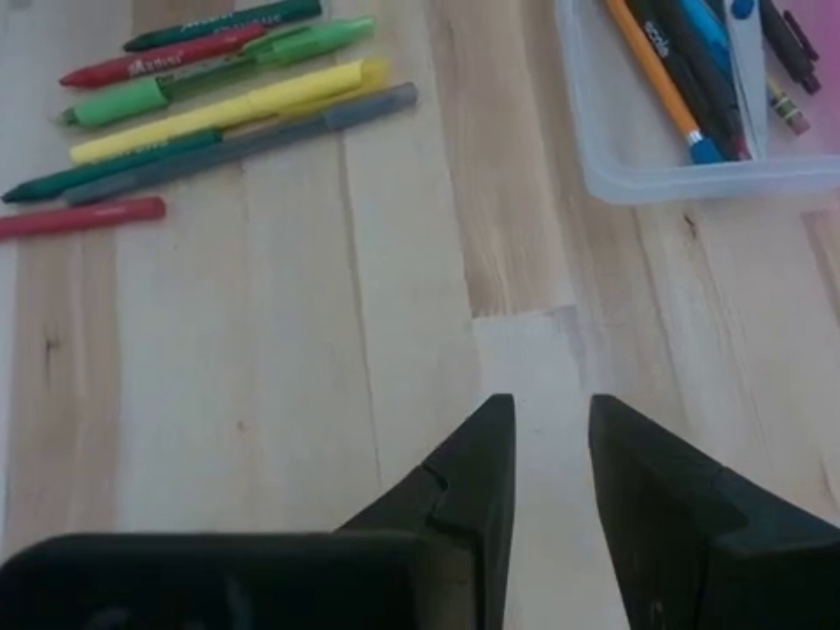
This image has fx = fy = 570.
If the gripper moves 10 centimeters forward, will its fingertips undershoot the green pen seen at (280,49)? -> yes
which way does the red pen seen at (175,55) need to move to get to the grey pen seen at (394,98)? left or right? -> right
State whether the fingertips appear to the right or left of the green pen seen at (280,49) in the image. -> right
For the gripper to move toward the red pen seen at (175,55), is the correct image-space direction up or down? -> up
